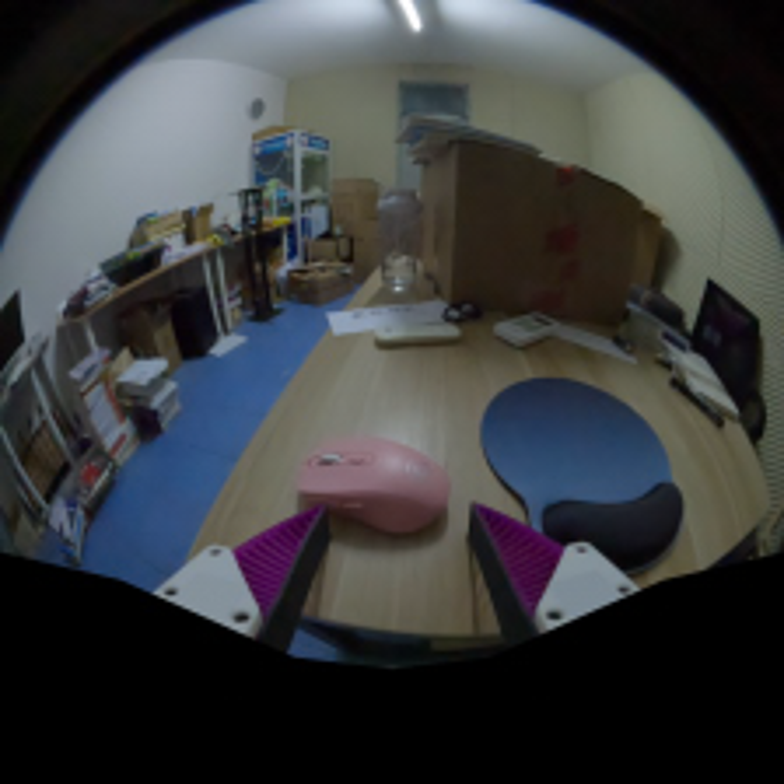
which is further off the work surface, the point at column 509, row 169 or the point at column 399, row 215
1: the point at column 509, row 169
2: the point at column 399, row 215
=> 1
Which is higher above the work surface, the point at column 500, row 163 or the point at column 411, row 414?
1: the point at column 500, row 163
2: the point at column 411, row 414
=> 1
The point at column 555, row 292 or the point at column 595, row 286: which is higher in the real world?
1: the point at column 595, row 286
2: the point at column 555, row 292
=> 1
